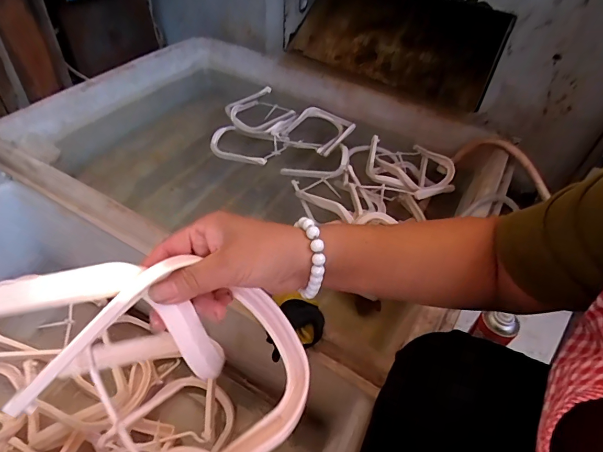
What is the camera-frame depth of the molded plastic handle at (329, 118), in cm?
126.9
